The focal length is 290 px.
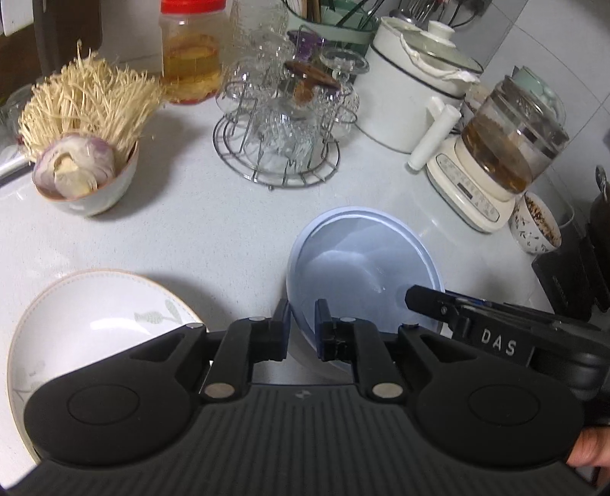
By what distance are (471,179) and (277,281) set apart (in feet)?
1.178

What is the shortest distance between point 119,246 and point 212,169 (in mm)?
139

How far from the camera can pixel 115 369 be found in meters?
0.059

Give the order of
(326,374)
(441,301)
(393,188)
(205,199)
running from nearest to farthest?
(441,301) → (326,374) → (205,199) → (393,188)

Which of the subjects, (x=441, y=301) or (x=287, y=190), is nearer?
(x=441, y=301)

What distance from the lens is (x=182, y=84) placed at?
345 mm

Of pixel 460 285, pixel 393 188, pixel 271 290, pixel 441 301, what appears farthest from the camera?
pixel 393 188

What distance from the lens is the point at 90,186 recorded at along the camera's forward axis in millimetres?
188

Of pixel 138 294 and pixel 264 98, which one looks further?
pixel 264 98

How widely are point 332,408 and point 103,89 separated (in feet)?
1.032

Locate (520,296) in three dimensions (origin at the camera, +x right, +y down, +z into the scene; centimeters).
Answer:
(35.0, 9.1, 35.9)

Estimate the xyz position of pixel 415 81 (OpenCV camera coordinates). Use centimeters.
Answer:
(15.1, -21.5, 32.7)

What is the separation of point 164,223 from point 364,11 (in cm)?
49.2

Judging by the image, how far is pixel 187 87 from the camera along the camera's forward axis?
352 mm

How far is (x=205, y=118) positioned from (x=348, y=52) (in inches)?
8.41

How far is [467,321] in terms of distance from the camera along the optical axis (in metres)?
0.132

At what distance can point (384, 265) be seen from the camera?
0.733 feet

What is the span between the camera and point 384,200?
368mm

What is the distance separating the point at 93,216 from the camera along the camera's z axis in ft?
0.802

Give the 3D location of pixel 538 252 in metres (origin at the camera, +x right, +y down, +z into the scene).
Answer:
(0.424, 0.024, 0.389)

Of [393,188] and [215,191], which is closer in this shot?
[215,191]

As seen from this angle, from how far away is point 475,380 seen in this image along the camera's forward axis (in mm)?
57

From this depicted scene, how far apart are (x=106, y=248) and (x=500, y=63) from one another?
117.6 cm
